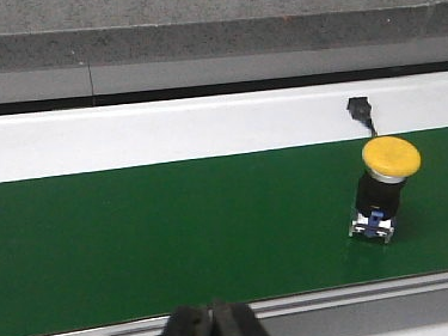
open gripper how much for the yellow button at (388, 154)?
1.4 inches
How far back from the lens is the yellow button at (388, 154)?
15.1 inches
